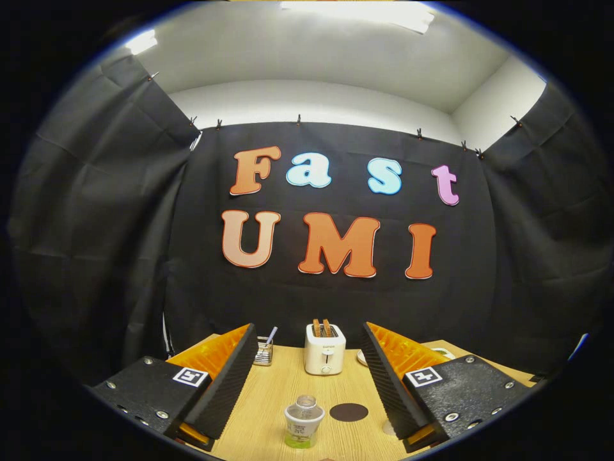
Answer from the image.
[request] Tell me which of the spot at pixel column 230, row 214 and the spot at pixel column 291, row 383 is more distant from the lens. Tell me briefly.
[reply] I think the spot at pixel column 230, row 214.
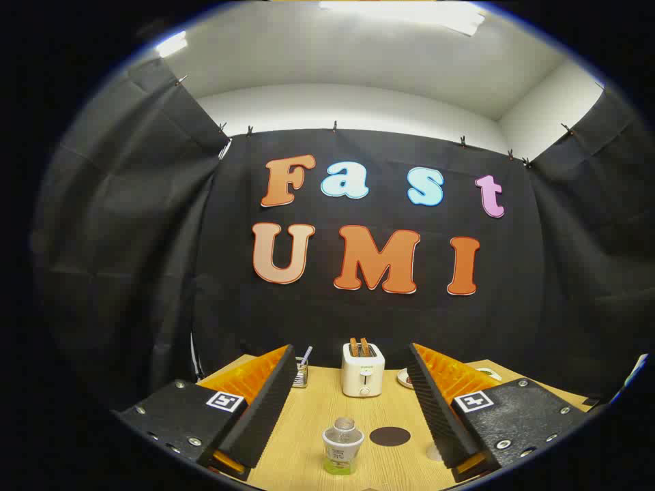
[request] Tell me which of the cream toaster at column 363, row 369 and the spot at pixel column 407, row 191 is more distant from the lens. Tell me briefly.
[reply] I think the spot at pixel column 407, row 191.
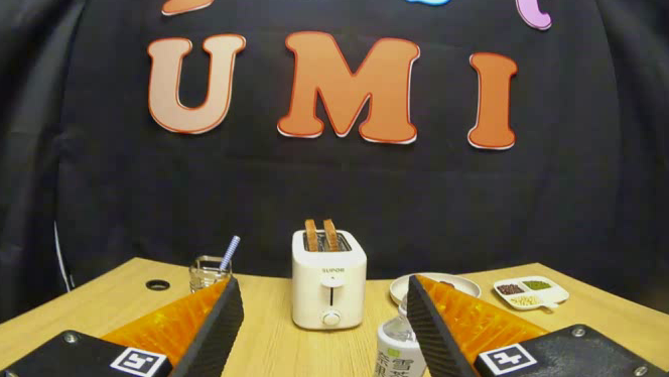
[request] Tell me which of the spot at pixel column 376, row 290 and the bottle at column 396, row 373 is more distant from the lens. Tell me briefly.
[reply] I think the spot at pixel column 376, row 290.
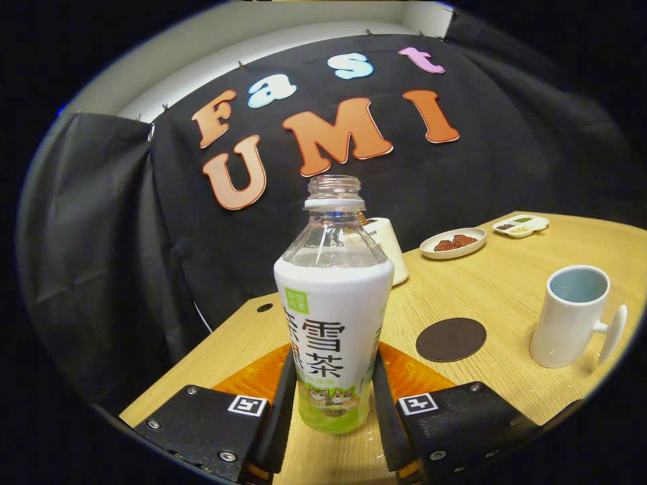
[request] Tell me which of the round dark coaster at column 451, row 339 and the spot at pixel column 168, row 305 is more distant from the lens. Tell me briefly.
[reply] I think the spot at pixel column 168, row 305.
